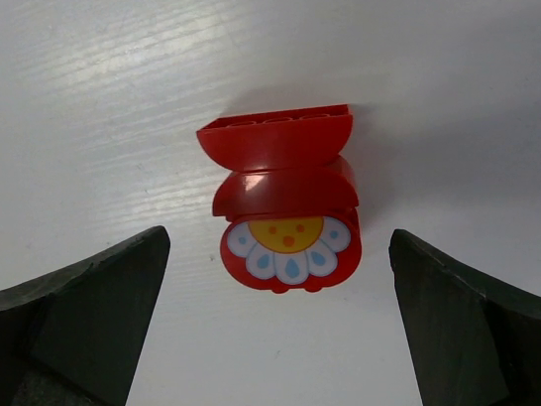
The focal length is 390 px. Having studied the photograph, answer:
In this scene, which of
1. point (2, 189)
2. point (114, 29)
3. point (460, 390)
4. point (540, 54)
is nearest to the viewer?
point (460, 390)

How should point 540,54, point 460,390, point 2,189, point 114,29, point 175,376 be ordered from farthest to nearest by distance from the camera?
point 175,376, point 2,189, point 114,29, point 540,54, point 460,390

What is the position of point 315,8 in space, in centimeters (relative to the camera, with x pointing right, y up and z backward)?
(1.9, 8.3, -16.3)

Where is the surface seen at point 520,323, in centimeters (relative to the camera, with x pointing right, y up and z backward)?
(4.2, -2.0, -6.4)

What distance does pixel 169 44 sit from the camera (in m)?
0.178

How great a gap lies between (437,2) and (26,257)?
0.256 m

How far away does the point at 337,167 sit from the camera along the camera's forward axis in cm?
16.2

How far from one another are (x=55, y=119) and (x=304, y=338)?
0.179 metres

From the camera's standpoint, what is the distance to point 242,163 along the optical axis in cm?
16.1

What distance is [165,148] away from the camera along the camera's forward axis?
0.197m

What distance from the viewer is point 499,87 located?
0.534ft

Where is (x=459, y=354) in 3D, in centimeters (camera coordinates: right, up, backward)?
(4.3, -3.5, -8.8)

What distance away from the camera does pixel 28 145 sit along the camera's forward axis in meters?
0.209

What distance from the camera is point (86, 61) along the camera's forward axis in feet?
0.613

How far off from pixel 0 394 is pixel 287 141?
116mm

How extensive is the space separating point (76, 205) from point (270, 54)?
134 mm

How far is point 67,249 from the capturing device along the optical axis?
23.0 centimetres

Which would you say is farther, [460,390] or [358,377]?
[358,377]

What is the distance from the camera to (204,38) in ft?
0.573

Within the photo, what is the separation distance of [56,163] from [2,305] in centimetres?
15.1

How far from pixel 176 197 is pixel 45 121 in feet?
0.252

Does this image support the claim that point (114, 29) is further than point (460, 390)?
Yes

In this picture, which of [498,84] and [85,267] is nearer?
[85,267]
